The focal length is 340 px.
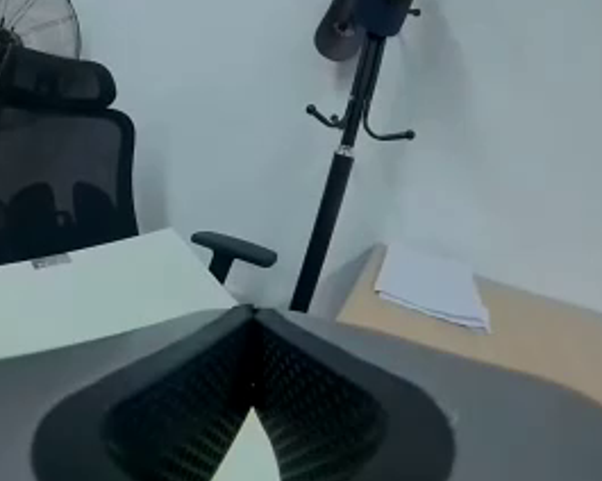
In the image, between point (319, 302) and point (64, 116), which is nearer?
point (64, 116)

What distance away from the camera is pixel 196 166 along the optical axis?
1.10 metres

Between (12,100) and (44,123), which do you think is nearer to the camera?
(12,100)

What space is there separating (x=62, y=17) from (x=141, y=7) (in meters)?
0.37

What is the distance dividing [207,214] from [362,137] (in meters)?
0.57

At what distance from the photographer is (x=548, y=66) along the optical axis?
2.307 ft

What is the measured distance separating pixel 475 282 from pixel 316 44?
722mm

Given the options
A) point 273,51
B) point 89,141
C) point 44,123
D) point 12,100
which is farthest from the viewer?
point 273,51

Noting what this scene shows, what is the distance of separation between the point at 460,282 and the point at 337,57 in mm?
625

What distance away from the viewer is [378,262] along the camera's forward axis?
79.2 centimetres

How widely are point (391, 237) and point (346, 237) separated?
126mm

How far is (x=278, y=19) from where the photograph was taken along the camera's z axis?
2.913 ft

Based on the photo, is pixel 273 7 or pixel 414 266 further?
pixel 273 7

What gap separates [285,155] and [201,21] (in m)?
0.57

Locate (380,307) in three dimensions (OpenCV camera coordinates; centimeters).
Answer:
(13.5, 11.6, 60.2)

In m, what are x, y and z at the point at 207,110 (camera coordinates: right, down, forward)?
(-0.306, -0.424, 1.038)

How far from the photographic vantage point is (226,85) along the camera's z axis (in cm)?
99.7

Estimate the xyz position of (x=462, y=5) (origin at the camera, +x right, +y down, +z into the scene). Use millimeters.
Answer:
(448, -582, 726)

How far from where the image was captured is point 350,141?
75.1 centimetres

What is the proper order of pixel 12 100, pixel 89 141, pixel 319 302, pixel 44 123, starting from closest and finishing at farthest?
pixel 12 100 < pixel 44 123 < pixel 89 141 < pixel 319 302

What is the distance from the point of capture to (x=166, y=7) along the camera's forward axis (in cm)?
99.7

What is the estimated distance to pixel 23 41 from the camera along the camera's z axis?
0.99 meters

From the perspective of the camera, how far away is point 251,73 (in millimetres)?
959
